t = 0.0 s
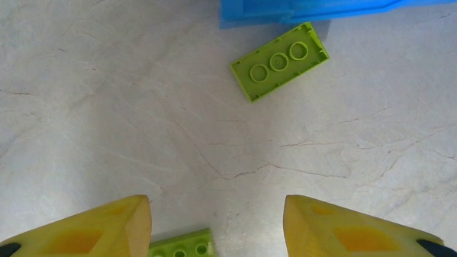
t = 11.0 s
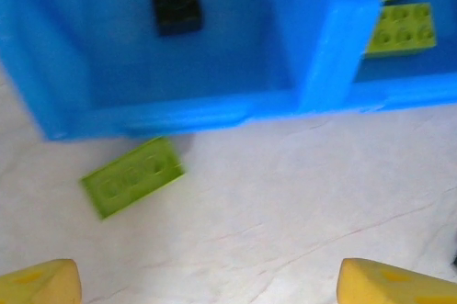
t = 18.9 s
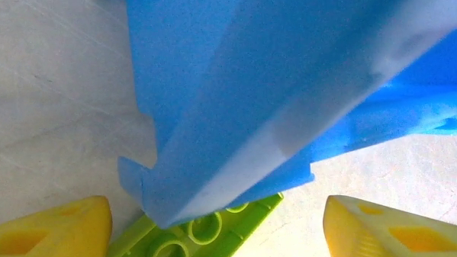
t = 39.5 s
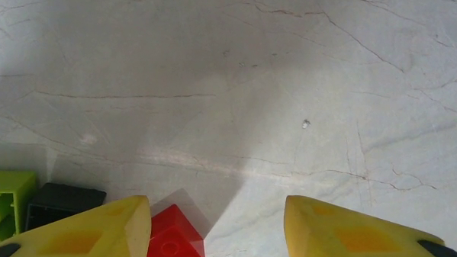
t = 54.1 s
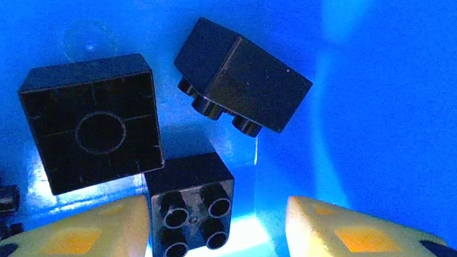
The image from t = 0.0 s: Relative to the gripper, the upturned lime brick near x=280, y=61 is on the right.
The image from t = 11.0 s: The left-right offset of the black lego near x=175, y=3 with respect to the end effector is 2.0 centimeters left.
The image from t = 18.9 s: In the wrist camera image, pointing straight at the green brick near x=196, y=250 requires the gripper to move down.
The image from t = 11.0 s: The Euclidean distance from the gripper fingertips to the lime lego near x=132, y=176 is 15.6 centimeters.
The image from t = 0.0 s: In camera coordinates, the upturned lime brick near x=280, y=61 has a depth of 21.3 centimeters.
